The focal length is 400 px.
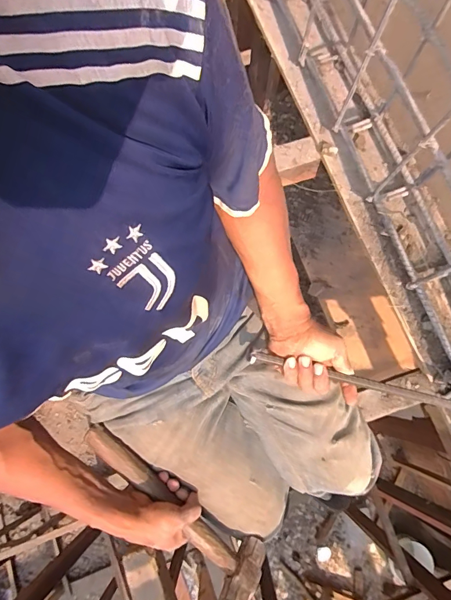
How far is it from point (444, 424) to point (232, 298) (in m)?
0.446

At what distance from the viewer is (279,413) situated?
57.2 cm

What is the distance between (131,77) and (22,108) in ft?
0.157

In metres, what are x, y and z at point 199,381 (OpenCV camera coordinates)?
(-0.036, 0.112, 0.542)

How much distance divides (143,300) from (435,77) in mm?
641

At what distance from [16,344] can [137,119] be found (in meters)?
0.143

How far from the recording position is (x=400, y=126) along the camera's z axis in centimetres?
75.3

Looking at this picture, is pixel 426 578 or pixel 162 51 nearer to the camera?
pixel 162 51

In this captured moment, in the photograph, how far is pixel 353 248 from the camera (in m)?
1.827

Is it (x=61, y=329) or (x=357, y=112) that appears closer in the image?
(x=61, y=329)

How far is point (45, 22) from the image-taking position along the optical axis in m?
0.148

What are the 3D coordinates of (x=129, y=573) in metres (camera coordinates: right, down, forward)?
(-0.147, 0.421, 0.605)

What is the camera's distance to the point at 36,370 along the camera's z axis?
0.266 m

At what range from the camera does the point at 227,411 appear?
1.979ft

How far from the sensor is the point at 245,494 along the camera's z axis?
0.567 meters

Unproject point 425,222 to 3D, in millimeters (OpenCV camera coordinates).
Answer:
(362, -139, 724)

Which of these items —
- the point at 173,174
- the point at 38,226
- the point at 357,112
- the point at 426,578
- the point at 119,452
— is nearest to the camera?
the point at 38,226

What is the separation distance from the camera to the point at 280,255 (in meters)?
0.461

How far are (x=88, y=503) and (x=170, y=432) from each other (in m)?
0.132

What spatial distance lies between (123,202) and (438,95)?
0.651 metres

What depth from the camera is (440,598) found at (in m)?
1.444

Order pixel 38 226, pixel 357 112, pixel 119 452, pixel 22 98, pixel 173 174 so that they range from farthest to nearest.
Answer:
pixel 357 112 > pixel 119 452 > pixel 173 174 > pixel 38 226 > pixel 22 98
